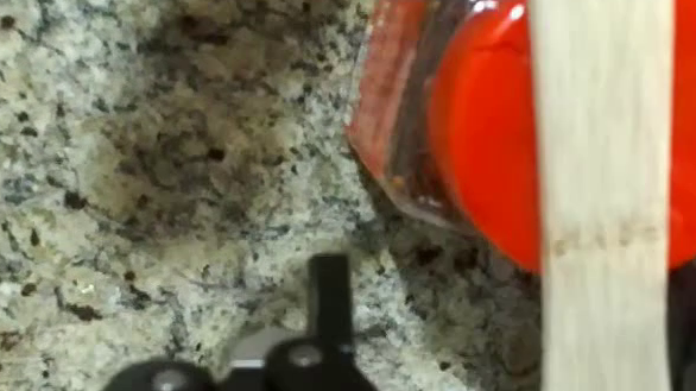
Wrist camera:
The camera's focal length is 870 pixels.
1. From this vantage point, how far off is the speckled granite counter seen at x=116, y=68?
About 0.279 metres.
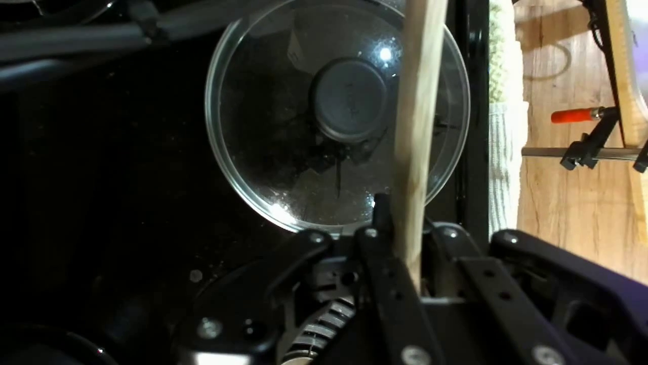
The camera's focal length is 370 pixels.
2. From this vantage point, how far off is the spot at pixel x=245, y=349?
About 0.085 metres.
